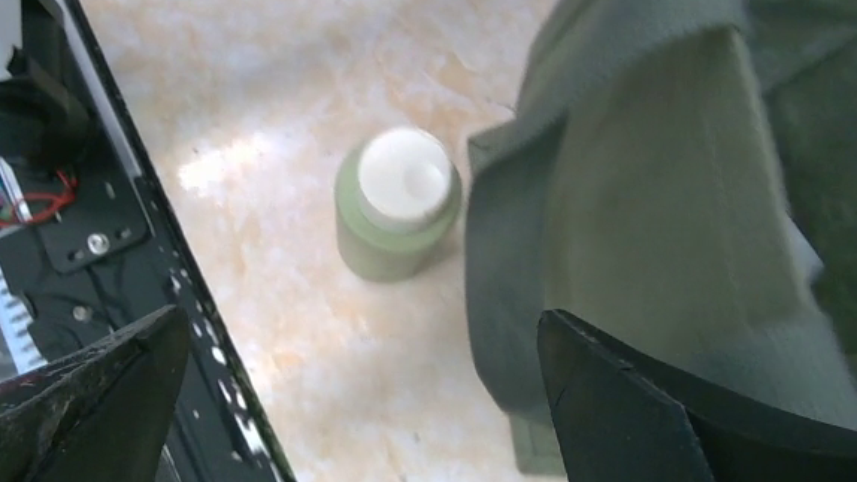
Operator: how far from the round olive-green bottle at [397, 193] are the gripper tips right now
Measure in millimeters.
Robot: about 140 mm
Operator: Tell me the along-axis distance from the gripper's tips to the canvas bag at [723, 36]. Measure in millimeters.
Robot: about 60 mm
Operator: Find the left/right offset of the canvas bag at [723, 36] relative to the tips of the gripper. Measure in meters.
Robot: right by 0.096 m
